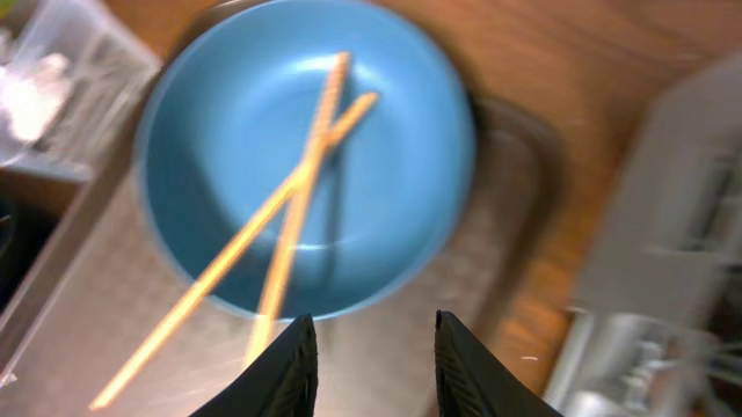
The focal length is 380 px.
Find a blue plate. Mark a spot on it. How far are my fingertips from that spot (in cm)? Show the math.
Where the fingertips would meet: at (366, 344), depth ≈ 9.5 cm
Blue plate: at (233, 99), depth ≈ 27.0 cm
Ahead = object depth - fingertip depth = 27.0 - 9.5 = 17.5 cm
Right of the fingertips ≈ -9.6 cm
Down from the fingertips ≈ -11.2 cm
Straight-line distance = sqrt(ahead^2 + right^2 + down^2) = sqrt(17.5^2 + (-9.6)^2 + (-11.2)^2) = 22.9 cm
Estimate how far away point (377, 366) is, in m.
0.24
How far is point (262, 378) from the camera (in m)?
0.06
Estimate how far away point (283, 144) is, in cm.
27.3
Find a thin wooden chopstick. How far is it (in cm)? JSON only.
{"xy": [318, 137], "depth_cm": 24.1}
